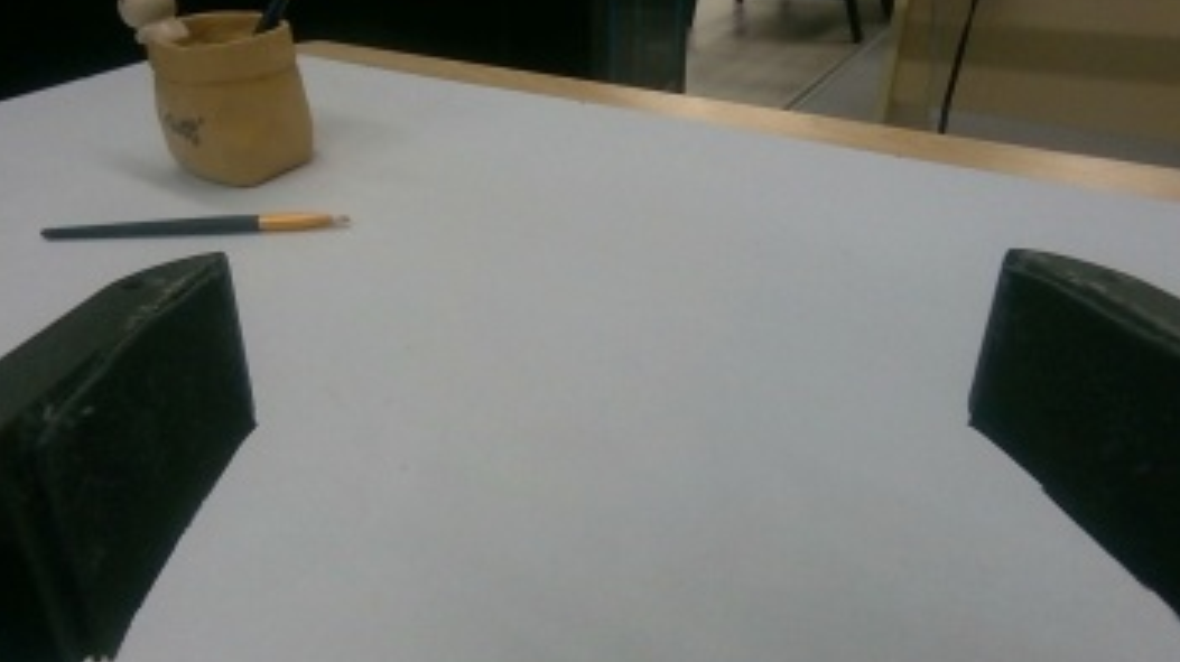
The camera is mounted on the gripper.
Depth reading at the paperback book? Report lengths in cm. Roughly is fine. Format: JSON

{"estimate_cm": null}

How wide is the tan sack-shaped holder, so I know how far to open the claw? Report lengths in cm. Roughly is fine. Format: JSON

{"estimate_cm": 8}

